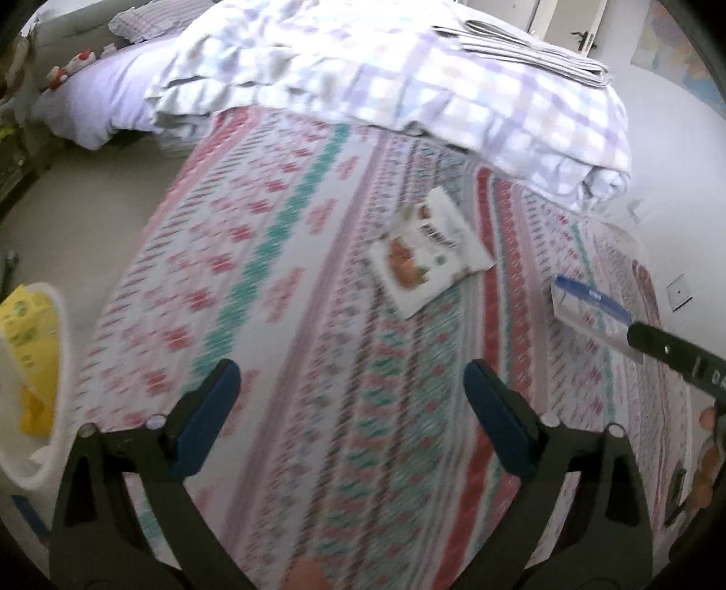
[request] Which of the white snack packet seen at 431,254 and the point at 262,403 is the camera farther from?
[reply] white snack packet seen at 431,254
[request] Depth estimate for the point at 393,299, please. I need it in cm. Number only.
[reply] 16.6
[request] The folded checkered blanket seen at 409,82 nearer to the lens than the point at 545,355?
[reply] Nope.
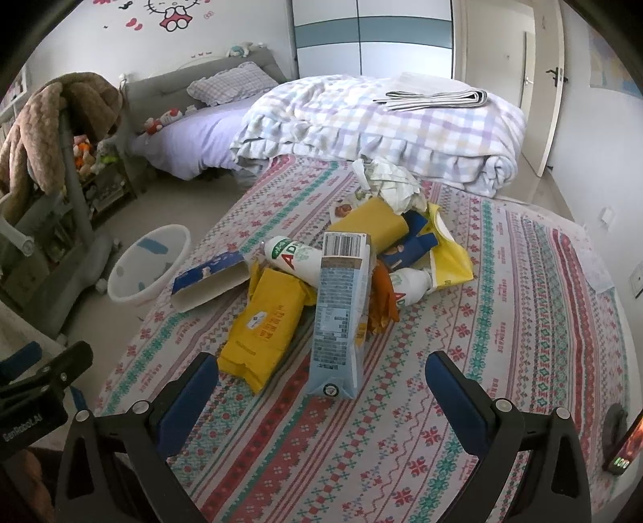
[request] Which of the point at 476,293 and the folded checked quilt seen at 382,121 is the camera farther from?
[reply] folded checked quilt seen at 382,121
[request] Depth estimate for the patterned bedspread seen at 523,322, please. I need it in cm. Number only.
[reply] 21.7
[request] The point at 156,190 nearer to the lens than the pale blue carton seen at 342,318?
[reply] Nope.
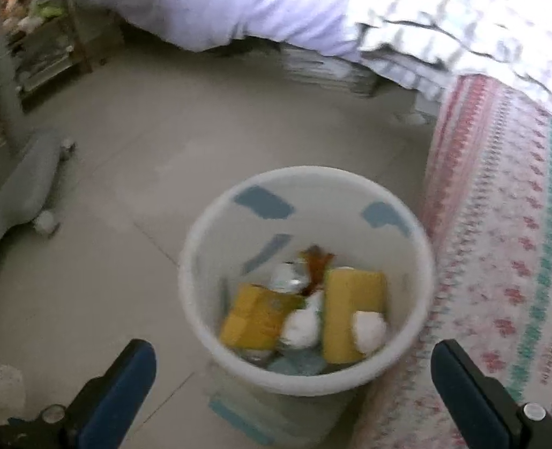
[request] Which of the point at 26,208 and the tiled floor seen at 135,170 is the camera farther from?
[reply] tiled floor seen at 135,170
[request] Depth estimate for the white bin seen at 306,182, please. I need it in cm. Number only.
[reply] 28.9
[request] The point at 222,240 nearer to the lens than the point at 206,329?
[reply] Nope.
